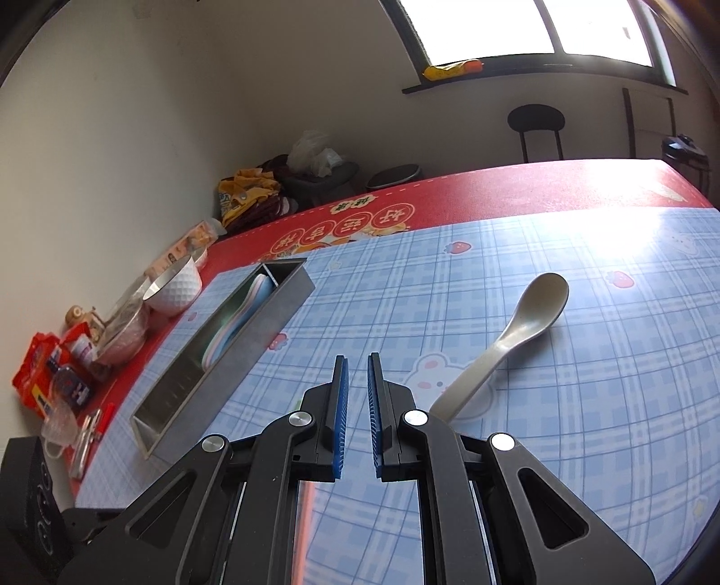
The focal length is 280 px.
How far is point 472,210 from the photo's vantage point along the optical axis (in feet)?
1.12

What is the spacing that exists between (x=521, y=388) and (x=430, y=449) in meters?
0.12

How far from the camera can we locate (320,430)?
3.03 inches

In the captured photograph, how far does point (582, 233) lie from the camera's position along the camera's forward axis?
0.22 m

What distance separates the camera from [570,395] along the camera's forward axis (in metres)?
0.13

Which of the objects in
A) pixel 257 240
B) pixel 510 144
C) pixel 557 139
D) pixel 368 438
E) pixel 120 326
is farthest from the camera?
pixel 510 144

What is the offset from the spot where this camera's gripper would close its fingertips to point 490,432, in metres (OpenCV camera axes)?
(0.080, 0.044, 0.010)

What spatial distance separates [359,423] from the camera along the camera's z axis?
0.598 ft

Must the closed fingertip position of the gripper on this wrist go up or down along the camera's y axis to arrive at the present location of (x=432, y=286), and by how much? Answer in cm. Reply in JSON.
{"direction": "up", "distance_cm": 4.9}

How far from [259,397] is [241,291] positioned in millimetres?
160

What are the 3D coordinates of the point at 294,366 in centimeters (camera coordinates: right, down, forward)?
(-5.6, 6.3, 25.2)

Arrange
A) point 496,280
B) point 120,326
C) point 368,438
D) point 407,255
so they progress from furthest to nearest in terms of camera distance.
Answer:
point 120,326, point 407,255, point 496,280, point 368,438

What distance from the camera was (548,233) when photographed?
243mm

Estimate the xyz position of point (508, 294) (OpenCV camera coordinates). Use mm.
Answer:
(131, -4, 212)

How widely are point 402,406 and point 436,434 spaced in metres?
0.02

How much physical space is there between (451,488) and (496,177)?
47.3 centimetres

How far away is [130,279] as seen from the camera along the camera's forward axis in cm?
68.6

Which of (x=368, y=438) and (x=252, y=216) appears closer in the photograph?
(x=368, y=438)

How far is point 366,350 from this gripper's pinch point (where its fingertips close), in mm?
105

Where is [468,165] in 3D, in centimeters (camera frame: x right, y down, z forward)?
(48.5, -57.2, 102.5)

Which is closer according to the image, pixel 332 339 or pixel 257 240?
pixel 332 339

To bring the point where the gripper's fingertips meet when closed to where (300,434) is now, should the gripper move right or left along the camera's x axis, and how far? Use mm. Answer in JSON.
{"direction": "left", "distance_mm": 17}

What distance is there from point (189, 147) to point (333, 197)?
679 mm

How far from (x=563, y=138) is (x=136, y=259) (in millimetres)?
1683

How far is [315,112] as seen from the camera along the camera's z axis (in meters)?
1.06

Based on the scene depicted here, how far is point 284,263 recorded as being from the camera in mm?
347
